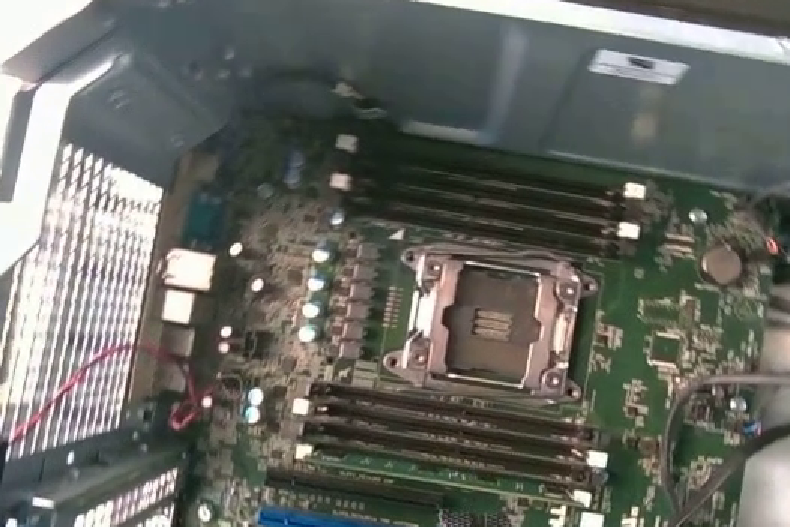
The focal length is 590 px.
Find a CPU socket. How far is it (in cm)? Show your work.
Pixel: (491, 322)
Edges: (412, 310), (572, 335)
Size in the image = √((572 − 412)² + (335 − 310)²) = 162 px
Real size ≈ 8.3 cm
Depth = focal length × real size ÷ size in the image = 590 × 8.3 ÷ 162 = 30.2 cm
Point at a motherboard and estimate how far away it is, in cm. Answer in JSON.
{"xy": [452, 329], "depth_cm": 30.6}
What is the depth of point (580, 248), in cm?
30.7
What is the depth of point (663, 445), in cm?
29.7
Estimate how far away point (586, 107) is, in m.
0.24
